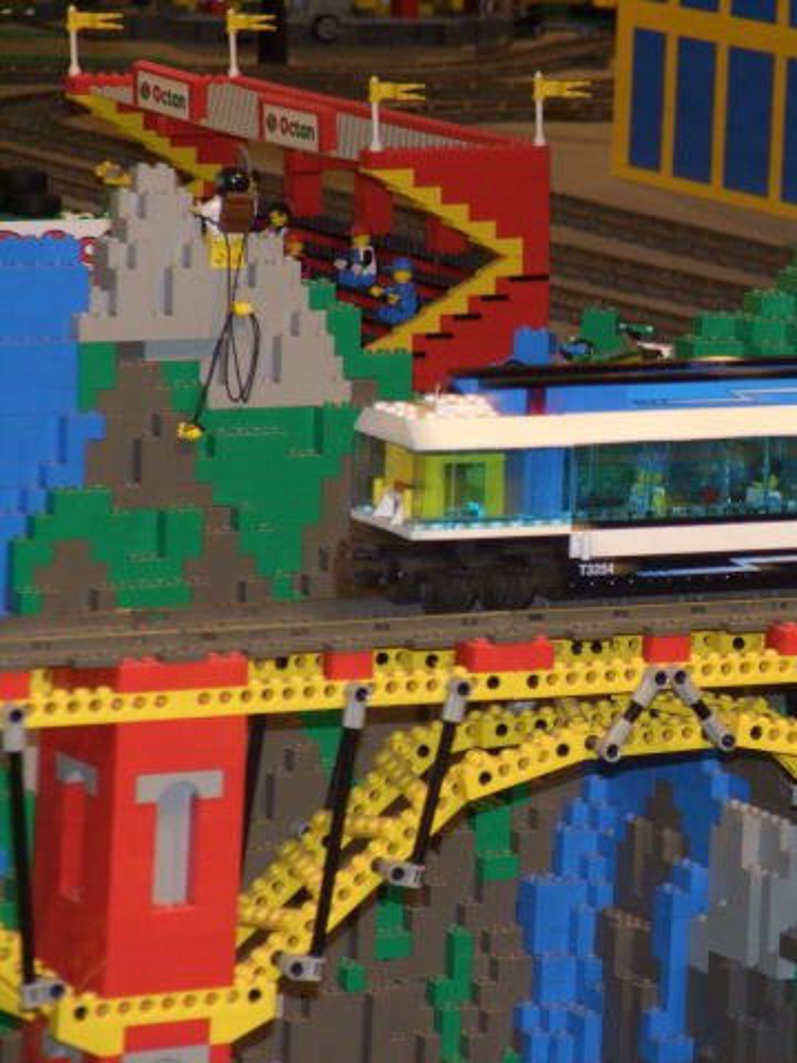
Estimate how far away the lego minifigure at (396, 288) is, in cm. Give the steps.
Edge pixels: (406, 257), (390, 327)
Physical span ≈ 3.8 cm
Span in pixels = √((406 - 390)² + (327 - 257)²) = 72 px
Focal length ≈ 6570 px
Distance from the camera = focal length × physical span / span in pixels = 6570 × 3.8 / 72 = 346.8 cm
